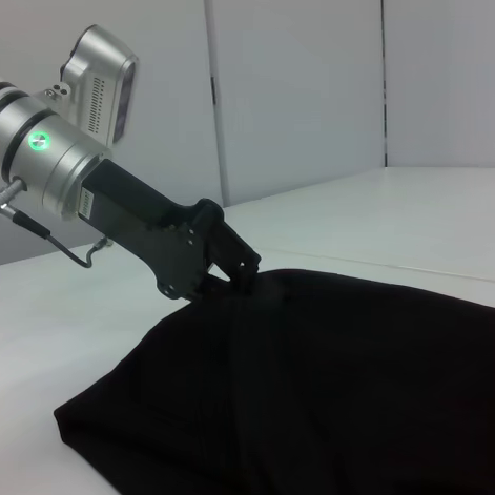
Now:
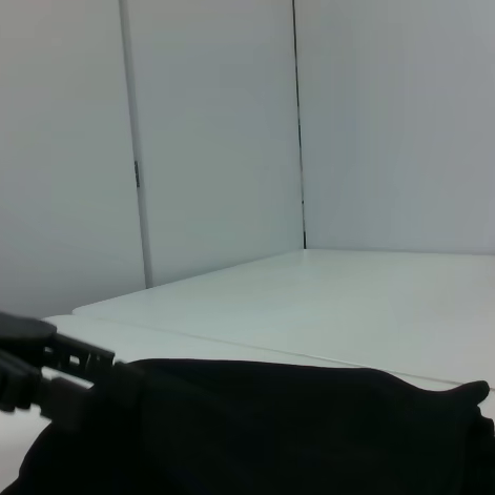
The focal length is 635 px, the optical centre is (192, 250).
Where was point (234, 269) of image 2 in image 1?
[312, 188]
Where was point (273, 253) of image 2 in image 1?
[352, 172]
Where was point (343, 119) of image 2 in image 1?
[432, 26]
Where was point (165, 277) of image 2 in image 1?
[242, 196]
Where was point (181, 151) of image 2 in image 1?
[258, 66]
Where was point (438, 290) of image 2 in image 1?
out of view
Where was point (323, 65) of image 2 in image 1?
out of view
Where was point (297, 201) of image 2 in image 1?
[379, 117]
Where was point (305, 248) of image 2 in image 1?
[386, 166]
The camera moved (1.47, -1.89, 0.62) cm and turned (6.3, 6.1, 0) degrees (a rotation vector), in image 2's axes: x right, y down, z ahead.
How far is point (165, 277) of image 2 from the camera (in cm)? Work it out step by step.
Match in image 1: (242, 196)
Lens distortion: small
With the camera's turn undone = (242, 196) rotated by (-6.3, -6.1, 0) degrees = (174, 266)
Shift in y = 266 - 277 = -11 px
Pixels from centre = 266 - 250 = 16 px
Depth = (focal length · move down - pixels from centre · move ahead) / shift = (635 · (-1.89) - 16 · 0.62) / (-11) = (-1200.15 - 9.92) / (-11) = -1210.07 / (-11) = 110.0 cm
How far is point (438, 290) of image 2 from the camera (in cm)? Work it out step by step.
Match in image 1: out of view, so can't triangulate
Depth ≈ 85.3 cm
